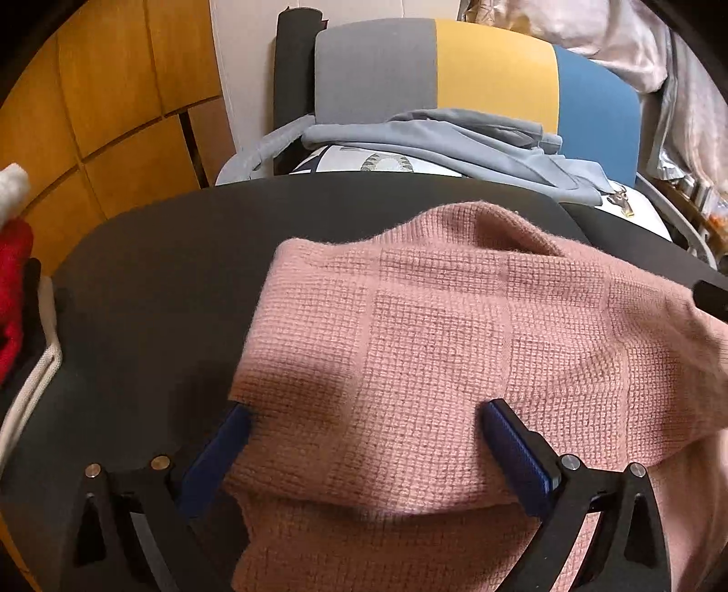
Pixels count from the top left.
distance camera the surface at <269, 317>
Answer: 12.9 cm.
Give the depth of the surface at <456, 523> relative to the camera.
Answer: 8.2 cm.
Is the distance from the camera to the dark table @ <159, 273> smaller than the distance from the camera to the surface at <465, 279>? Reply YES or NO.
Answer: NO.
Say the depth of the surface at <490, 152>.
Answer: 49.2 cm.
